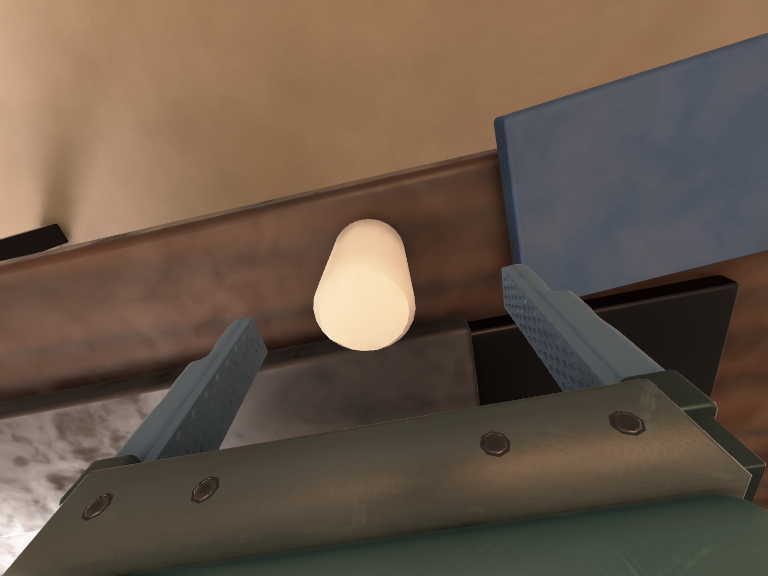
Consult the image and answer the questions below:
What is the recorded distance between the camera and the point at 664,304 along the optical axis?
26.6 centimetres

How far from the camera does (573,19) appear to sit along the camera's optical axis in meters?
0.80

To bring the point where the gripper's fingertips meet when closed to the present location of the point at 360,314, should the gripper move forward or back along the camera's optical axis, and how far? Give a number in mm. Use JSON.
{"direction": "forward", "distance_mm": 29}

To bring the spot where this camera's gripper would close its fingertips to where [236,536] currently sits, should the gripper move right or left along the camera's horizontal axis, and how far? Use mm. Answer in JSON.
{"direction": "left", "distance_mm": 19}

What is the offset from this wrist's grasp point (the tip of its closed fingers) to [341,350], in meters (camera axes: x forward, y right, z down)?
(0.123, -0.032, 0.040)

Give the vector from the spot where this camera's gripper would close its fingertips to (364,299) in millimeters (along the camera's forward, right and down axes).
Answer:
(25, -8, -5)

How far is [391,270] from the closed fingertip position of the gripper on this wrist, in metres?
0.03

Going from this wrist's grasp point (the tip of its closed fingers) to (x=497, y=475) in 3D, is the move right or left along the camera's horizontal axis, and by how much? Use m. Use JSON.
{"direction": "right", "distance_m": 0.020}

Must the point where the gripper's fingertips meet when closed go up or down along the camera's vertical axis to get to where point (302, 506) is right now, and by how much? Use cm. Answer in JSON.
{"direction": "down", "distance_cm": 2.3}

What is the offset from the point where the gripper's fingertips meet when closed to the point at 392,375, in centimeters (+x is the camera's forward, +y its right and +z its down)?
(13.1, 1.0, 6.3)

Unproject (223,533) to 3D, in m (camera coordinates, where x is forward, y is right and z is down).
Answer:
(0.051, -0.024, 0.037)

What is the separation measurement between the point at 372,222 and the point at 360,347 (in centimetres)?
9.9

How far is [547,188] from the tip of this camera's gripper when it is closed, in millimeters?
152

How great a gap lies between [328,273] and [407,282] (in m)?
0.04

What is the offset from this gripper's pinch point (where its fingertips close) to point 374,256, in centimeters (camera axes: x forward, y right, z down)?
(2.9, -0.2, -2.8)

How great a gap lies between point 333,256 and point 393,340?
6.1 cm

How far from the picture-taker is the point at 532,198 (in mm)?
226

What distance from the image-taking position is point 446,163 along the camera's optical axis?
0.25 m

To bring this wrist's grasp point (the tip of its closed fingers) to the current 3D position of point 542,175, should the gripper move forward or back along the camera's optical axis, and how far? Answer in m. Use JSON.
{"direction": "forward", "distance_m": 0.068}

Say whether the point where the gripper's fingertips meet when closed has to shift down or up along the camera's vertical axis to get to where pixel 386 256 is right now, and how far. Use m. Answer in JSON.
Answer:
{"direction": "up", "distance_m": 0.028}
